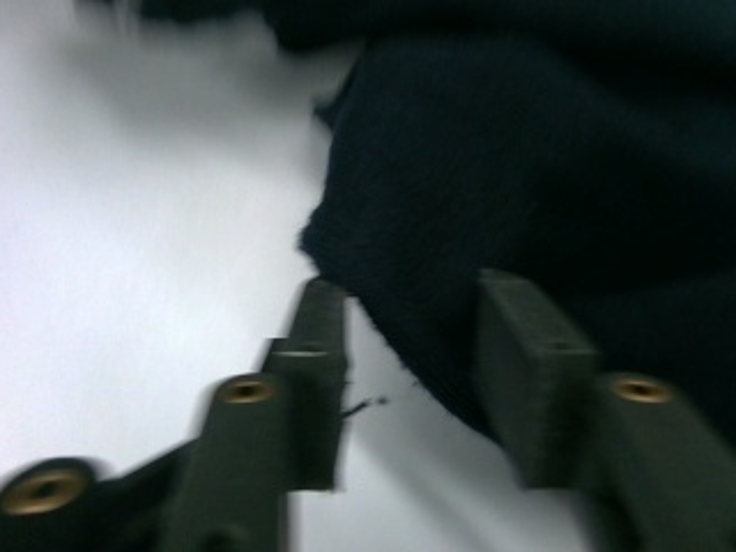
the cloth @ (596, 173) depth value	12.9 cm
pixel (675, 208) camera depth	13.6 cm
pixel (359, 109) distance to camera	14.0 cm
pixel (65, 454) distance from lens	14.7 cm
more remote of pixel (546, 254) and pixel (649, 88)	Pixel (649, 88)
